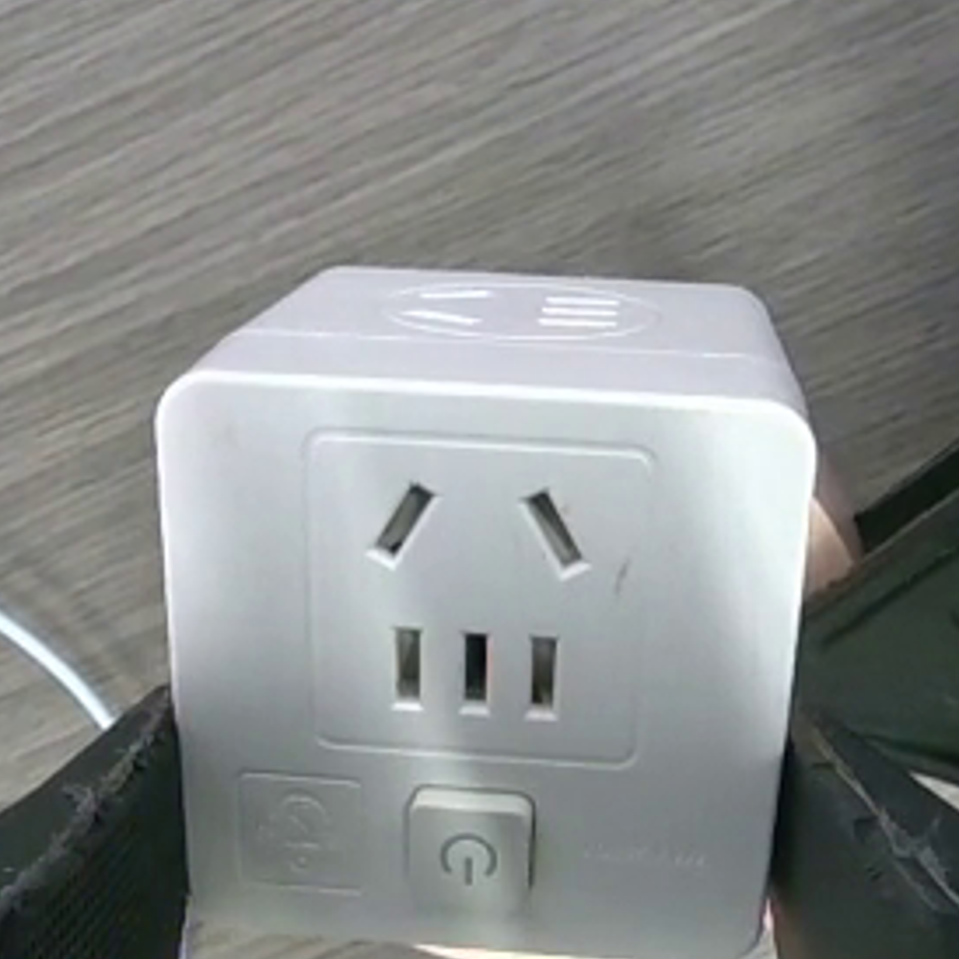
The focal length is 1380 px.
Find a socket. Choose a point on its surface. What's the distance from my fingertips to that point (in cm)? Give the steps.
Where the fingertips would meet: pixel (500, 739), depth ~ 14.9 cm
Socket: pixel (477, 603), depth ~ 12.6 cm
Ahead = object depth - fingertip depth = 12.6 - 14.9 = -2.3 cm
Right of the fingertips ~ -0.2 cm
Down from the fingertips ~ -1.5 cm
Total distance = sqrt(ahead**2 + right**2 + down**2) = sqrt((-2.3)**2 + (-0.2)**2 + (-1.5)**2) = 2.8 cm
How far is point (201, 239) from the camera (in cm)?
24.4
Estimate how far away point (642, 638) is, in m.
0.125
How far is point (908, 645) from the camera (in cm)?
17.0
